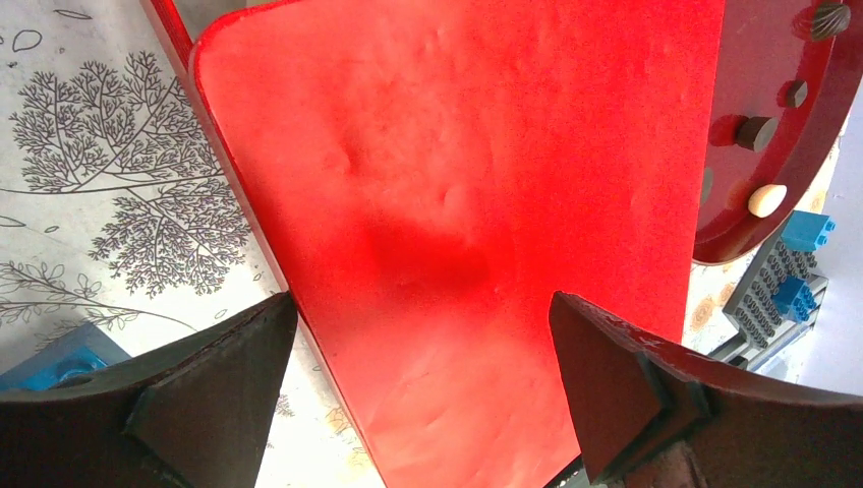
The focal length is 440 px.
[INFO] axial distance tip to the round red tray at (771, 55): 0.255 m
[INFO] the round red tray at (771, 55) left or right of hand: right
